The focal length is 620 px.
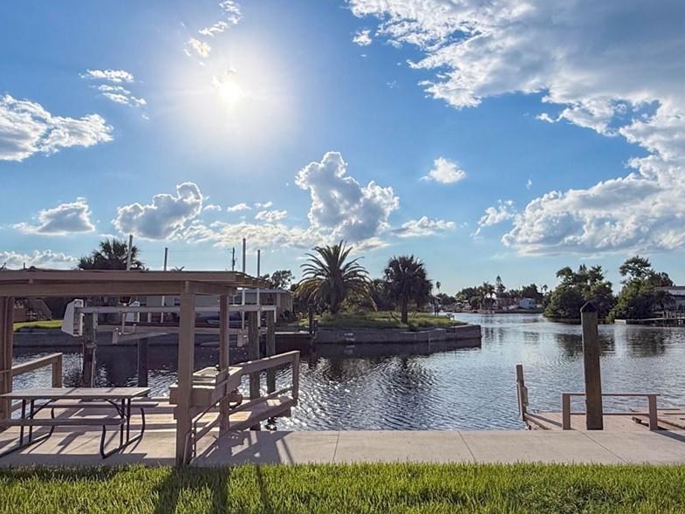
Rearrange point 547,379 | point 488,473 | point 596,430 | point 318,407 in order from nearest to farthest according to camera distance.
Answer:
point 488,473
point 596,430
point 318,407
point 547,379

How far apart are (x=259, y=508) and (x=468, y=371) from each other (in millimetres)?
28383

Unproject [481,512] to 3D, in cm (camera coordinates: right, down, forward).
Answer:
(128, 238, 571)

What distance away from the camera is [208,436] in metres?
10.1

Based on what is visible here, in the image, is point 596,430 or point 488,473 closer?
point 488,473

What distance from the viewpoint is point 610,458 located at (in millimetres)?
8410

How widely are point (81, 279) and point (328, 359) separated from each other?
34618mm

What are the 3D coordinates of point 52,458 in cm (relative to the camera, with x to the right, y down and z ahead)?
(-398, 280, 856)

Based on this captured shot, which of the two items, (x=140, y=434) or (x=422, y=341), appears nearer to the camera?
(x=140, y=434)

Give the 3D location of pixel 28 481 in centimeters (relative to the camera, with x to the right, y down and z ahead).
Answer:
(-362, 261, 718)

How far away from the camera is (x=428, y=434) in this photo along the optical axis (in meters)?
10.2

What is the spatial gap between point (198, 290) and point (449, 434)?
15.6ft

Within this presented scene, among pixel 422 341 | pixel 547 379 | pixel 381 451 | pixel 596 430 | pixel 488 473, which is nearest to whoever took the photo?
pixel 488 473

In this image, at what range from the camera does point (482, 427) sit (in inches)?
706

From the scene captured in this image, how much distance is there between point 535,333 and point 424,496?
70555 millimetres

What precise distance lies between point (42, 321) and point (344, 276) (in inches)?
1233

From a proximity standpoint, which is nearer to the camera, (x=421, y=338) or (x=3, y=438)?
(x=3, y=438)

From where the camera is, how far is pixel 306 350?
46.2 m

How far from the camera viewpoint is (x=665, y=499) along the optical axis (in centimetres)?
608

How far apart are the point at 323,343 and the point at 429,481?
43.3m

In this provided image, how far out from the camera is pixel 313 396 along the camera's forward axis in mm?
25454

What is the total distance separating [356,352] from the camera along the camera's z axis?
46722 mm

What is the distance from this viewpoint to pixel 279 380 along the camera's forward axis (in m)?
34.8
